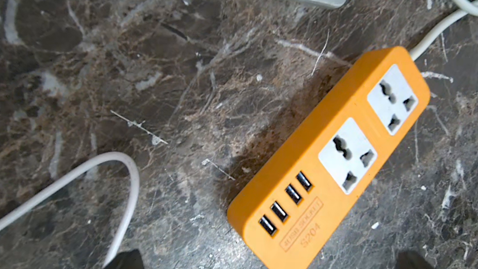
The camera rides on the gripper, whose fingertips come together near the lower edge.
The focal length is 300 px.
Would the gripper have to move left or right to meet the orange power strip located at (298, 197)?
Easy: right.

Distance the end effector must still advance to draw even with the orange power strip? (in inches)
3 in in the pointing direction.

